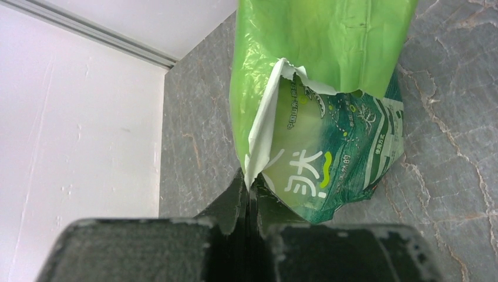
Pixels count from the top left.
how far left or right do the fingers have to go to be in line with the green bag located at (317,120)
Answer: 4.0 cm to the right.
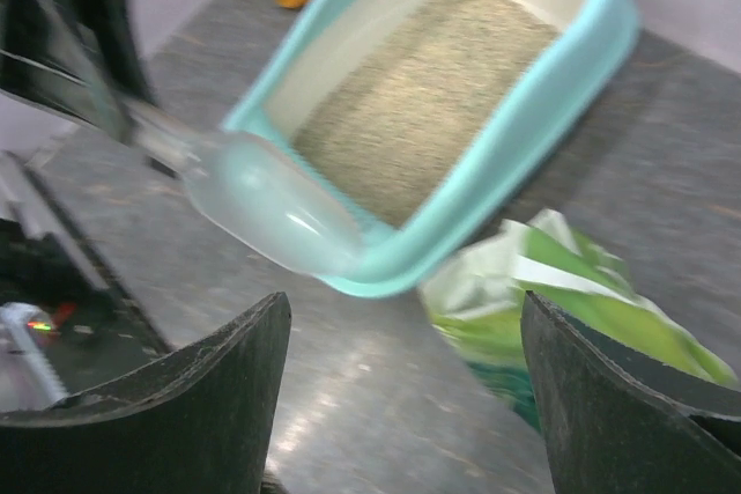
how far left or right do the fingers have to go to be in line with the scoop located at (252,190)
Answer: 8.9 cm to the left.
